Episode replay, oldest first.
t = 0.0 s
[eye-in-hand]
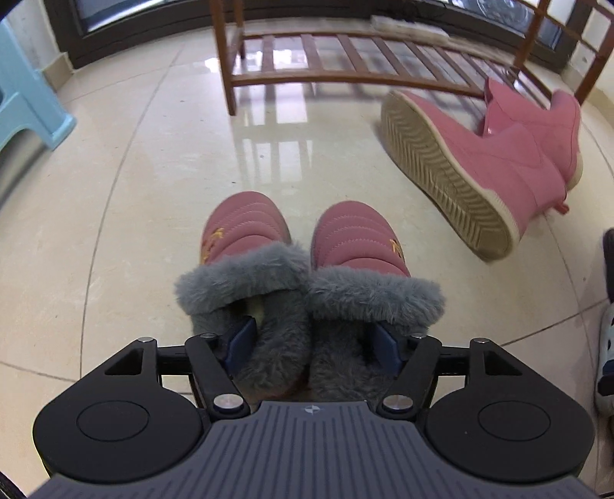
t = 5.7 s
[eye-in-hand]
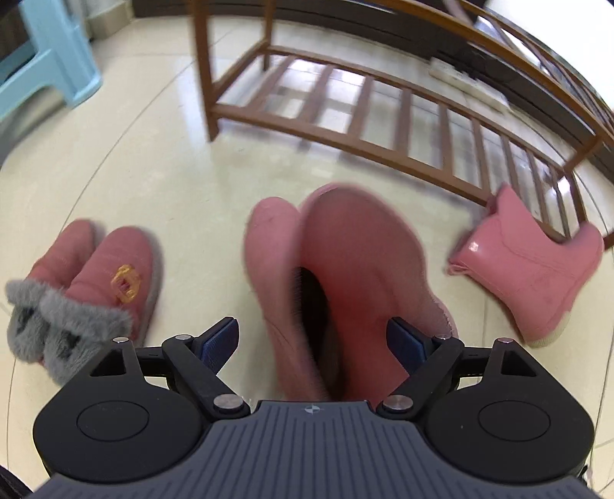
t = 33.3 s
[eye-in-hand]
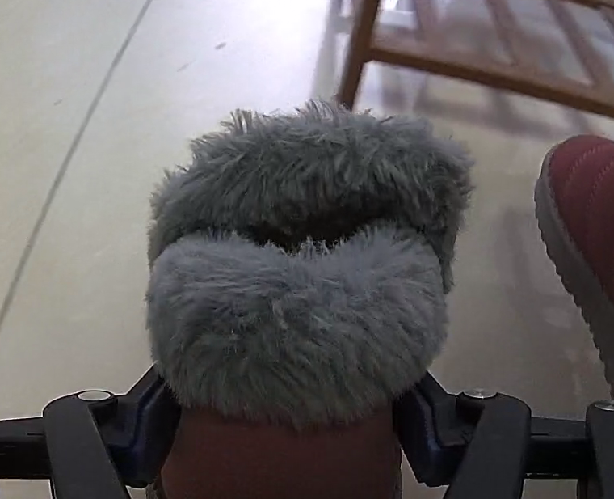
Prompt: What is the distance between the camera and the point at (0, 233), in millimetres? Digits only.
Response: 297

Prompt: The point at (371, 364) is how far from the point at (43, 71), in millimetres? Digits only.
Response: 374

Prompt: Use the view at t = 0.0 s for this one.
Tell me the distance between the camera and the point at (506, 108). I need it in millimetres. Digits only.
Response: 337

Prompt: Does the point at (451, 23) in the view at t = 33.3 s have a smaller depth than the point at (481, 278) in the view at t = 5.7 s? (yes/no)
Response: No

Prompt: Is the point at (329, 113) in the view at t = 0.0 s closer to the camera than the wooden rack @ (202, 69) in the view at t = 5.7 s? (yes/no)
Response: No

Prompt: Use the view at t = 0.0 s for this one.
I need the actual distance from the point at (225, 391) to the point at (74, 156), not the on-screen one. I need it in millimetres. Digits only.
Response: 517

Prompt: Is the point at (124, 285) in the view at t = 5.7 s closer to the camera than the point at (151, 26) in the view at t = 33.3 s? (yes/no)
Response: Yes

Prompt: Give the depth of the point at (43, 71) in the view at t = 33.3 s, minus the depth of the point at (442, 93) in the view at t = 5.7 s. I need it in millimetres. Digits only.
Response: -149

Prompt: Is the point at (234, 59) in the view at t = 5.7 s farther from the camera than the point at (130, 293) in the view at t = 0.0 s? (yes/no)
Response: Yes

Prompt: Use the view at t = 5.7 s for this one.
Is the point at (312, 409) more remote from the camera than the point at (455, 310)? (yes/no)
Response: No

